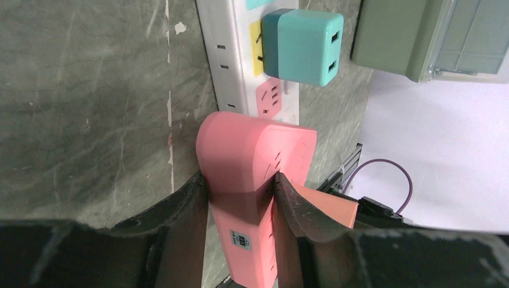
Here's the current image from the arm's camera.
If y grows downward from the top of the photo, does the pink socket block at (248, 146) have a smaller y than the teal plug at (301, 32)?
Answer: No.
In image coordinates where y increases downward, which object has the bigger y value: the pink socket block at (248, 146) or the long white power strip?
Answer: The pink socket block.
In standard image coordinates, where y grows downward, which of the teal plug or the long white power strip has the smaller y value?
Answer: The teal plug.
